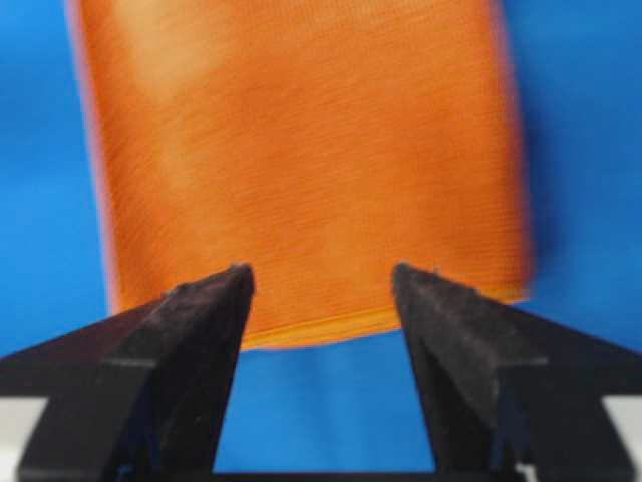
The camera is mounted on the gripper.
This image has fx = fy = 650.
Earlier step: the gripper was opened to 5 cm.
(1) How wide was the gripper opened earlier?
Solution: 5 cm
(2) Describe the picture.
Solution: Two dark gripper fingers are above an orange, cloth-like rectangle lying on a blue surface.
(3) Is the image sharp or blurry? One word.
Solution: Blurry
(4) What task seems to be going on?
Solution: The gripper seems to be about to handle or fold an orange cloth.
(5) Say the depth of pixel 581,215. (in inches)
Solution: Its depth is about 8.3 inches.
